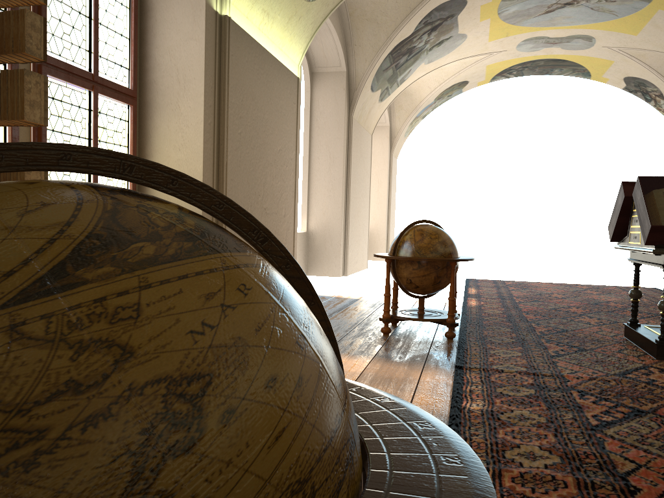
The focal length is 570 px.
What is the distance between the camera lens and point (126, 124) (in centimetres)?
701

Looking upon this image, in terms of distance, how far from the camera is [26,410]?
502mm

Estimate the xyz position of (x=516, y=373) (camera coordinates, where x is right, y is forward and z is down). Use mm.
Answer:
(1686, 5253, 1035)

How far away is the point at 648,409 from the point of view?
4.32 meters

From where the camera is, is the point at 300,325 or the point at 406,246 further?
the point at 406,246

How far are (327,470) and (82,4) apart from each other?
6.77m

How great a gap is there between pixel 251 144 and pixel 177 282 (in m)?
7.96

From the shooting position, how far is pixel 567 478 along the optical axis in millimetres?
3049

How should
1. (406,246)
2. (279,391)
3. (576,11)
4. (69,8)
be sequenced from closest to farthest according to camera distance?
(279,391)
(69,8)
(406,246)
(576,11)

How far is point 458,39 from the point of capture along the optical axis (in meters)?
16.8

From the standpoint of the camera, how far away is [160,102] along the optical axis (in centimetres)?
719

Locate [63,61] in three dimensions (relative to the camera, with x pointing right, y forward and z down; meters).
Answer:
(-2.72, 5.82, -2.01)

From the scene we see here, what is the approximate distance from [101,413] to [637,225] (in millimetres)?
7089

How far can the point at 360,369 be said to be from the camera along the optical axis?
211 inches

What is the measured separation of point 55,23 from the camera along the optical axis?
5767mm

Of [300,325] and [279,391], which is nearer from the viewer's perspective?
[279,391]

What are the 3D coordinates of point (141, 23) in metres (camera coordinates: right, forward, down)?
(-2.39, 7.20, -2.97)

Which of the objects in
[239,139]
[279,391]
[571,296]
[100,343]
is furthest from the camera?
[571,296]

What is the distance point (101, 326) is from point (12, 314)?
0.08m

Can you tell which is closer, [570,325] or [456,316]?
[456,316]

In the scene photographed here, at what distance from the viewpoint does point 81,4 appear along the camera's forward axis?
613cm

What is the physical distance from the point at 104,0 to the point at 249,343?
7.04 m

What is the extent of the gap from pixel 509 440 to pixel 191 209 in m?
4.91
